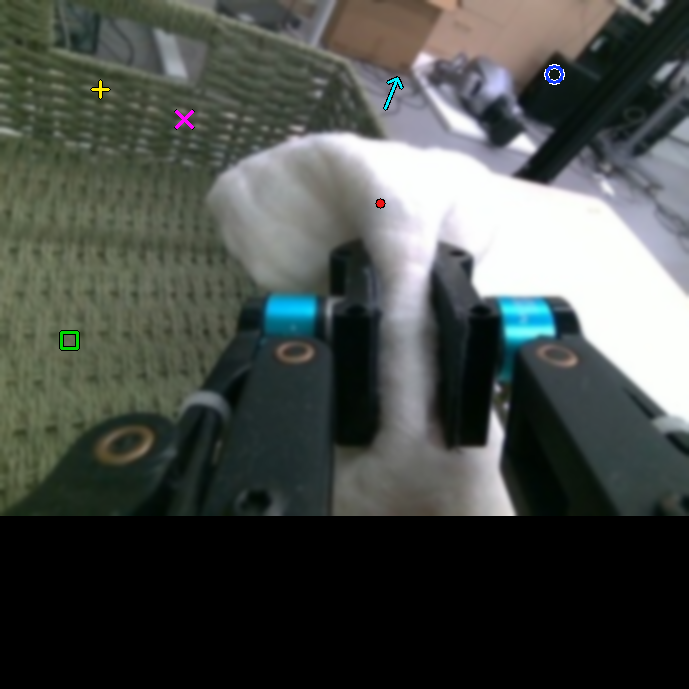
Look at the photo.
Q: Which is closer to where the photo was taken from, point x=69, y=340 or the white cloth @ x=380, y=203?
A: I'd say the white cloth @ x=380, y=203.
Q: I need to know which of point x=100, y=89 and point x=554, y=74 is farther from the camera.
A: It would be point x=554, y=74.
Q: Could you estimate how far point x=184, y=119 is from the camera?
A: Roughly 31.2 cm.
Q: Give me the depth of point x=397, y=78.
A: It's 254.3 cm away.
